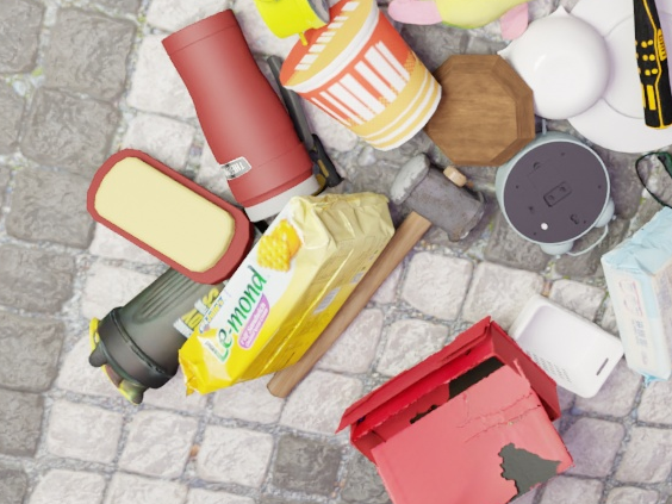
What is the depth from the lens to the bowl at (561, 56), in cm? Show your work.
Opposite edges: (536, 20), (589, 108)
Real size parallel to the image plane ≈ 11.0 cm
Apparent size = sqrt((589 - 536)^2 + (108 - 20)^2) = 103 px
Focal length ≈ 1090 px
Depth = focal length * real size / apparent size = 1090 * 11.0 / 103 = 116.4 cm
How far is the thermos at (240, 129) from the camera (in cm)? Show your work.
Opposite edges: (191, 24), (282, 209)
Real size parallel to the image plane ≈ 20.6 cm
Apparent size = sqrt((282 - 191)^2 + (209 - 24)^2) = 206 px
Depth = focal length * real size / apparent size = 1090 * 20.6 / 206 = 109.0 cm
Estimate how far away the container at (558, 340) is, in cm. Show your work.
Opposite edges: (516, 317), (610, 375)
Real size parallel to the image plane ≈ 12.7 cm
Apparent size = sqrt((610 - 516)^2 + (375 - 317)^2) = 110 px
Depth = focal length * real size / apparent size = 1090 * 12.7 / 110 = 125.8 cm
